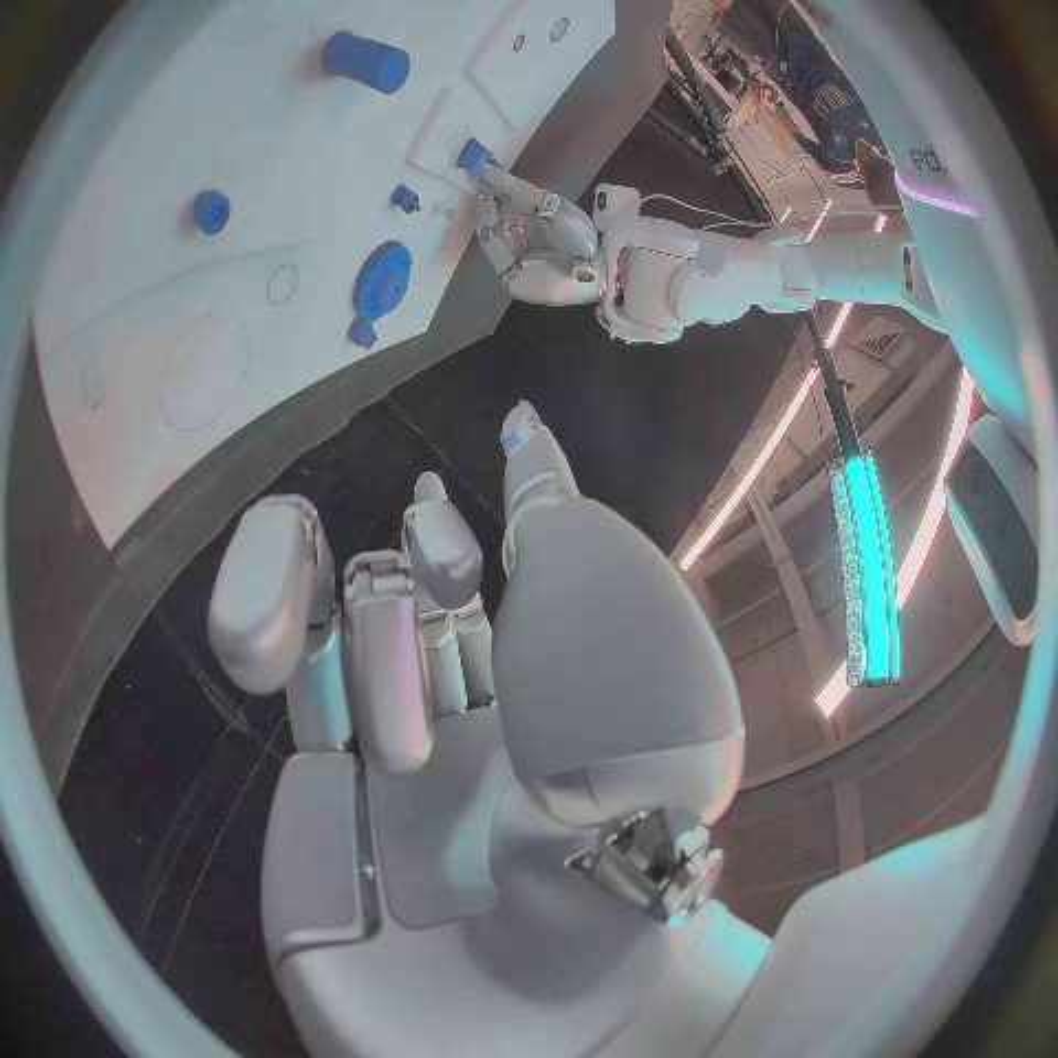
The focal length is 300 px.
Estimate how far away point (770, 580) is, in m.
2.024
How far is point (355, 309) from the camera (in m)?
0.206
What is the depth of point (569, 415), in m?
0.978
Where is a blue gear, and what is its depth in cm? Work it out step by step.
Pixel: (380, 281)
Edge pixels: (364, 318), (401, 245)
Apparent size = √((401 - 364)² + (318 - 245)²) = 82 px
Actual size ≈ 5.9 cm
Distance = focal length × actual size / apparent size = 300 × 5.9 / 82 = 21.6 cm
